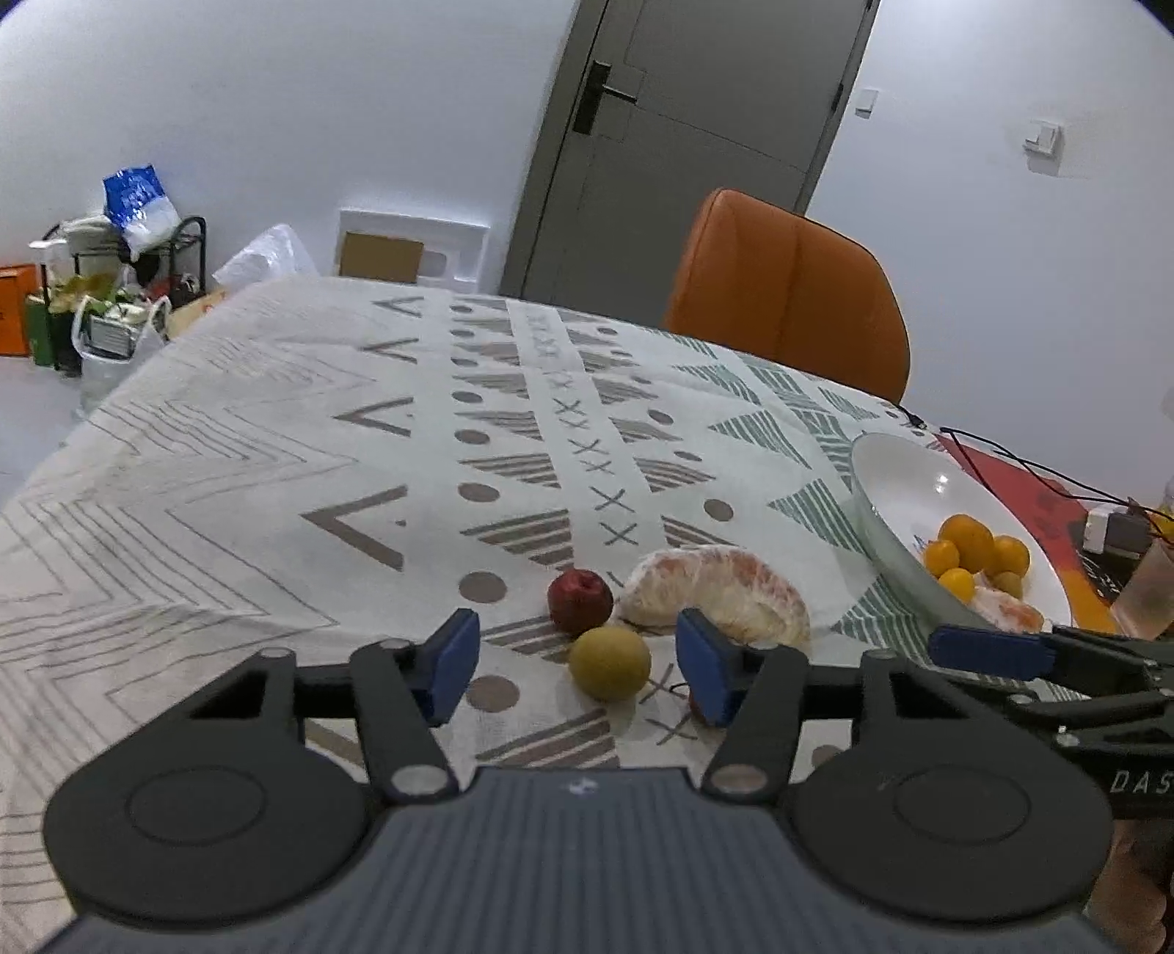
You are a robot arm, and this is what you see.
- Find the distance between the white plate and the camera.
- 35.9 cm
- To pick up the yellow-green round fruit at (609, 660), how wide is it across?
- 2.8 cm
